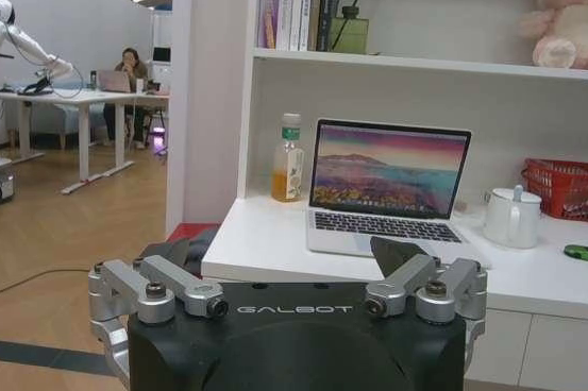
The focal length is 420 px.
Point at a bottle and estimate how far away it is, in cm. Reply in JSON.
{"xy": [287, 166], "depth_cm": 95.4}
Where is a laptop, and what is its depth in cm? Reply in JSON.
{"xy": [111, 80], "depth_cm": 456.5}
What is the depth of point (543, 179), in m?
1.007
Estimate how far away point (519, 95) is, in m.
1.099
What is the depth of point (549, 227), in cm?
92.3
